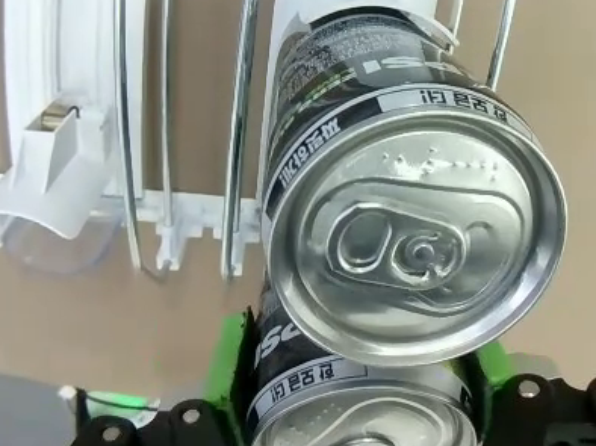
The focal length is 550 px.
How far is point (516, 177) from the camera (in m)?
0.091
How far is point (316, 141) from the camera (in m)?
0.090
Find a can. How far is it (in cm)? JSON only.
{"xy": [415, 198], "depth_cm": 9.1}
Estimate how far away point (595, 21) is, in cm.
22.9
